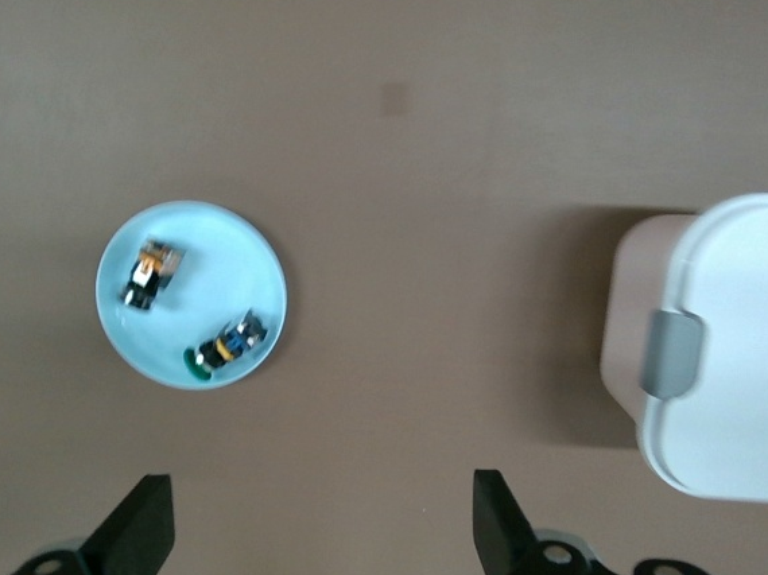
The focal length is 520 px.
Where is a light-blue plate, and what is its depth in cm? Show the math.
Pixel: (229, 275)
Endpoints: (122, 226), (259, 363)
Size in the image = sqrt((259 - 122)**2 + (363 - 226)**2) = 194 px
Physical size ~ 18.8 cm
Depth = focal length * physical size / size in the image = 520 * 18.8 / 194 = 50.4 cm
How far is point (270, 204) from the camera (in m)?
0.507
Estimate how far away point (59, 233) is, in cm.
51.5
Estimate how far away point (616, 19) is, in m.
0.472
